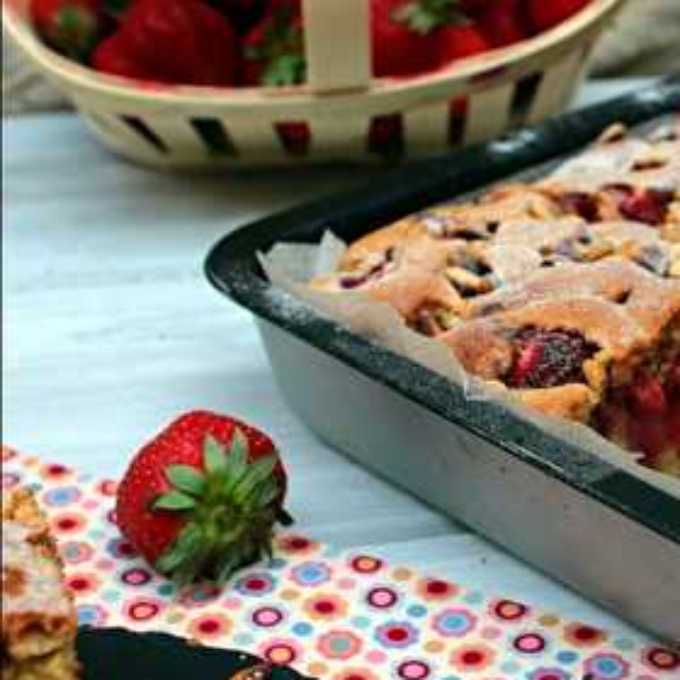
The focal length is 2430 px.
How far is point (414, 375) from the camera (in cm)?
54.5
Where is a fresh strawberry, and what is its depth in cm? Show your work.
Position in the image: (202, 499)
Edges: (144, 557), (265, 435)
Apparent span = √((265 - 144)² + (557 - 435)²) = 172 px
Actual span ≈ 3.8 cm
Distance = focal length × actual span / apparent span = 2430 × 3.8 / 172 = 53.7 cm
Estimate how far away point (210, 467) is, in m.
0.533
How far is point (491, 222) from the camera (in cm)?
61.7
